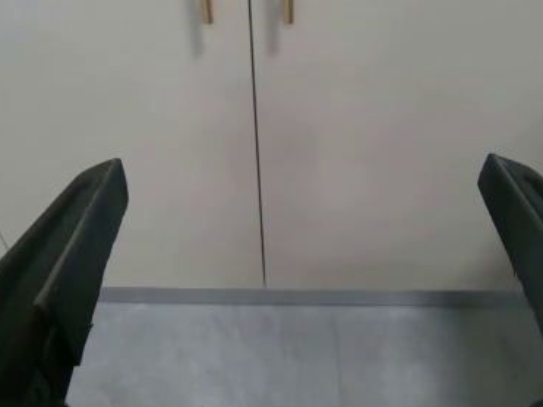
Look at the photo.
- What's the depth to the cabinet doors near x=242, y=87? No need to be exact. Don't use digits.
- Fifty-six centimetres
- Give the 3D distance separating the spot at pixel x=116, y=334 and the cabinet doors near x=242, y=87. No need to be exact. Don't use digits.
- Fifty-five centimetres
- distance the spot at pixel x=517, y=330 and the spot at pixel x=278, y=254
No need to be exact. Don't use digits.
- Forty-seven centimetres
